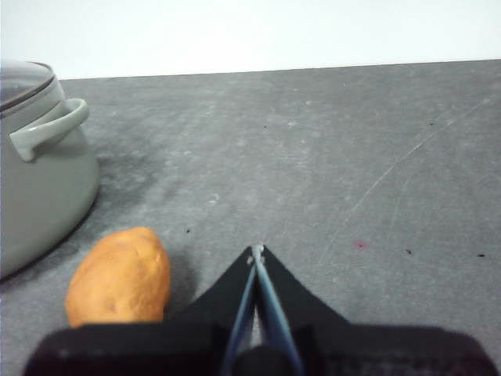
To get my fingers lined up with the pot at [49, 164], which way and how far do I move sideways (inches)? 6.8 inches to the left
gripper pushed 9 inches where it points... still short of the pot at [49, 164]? no
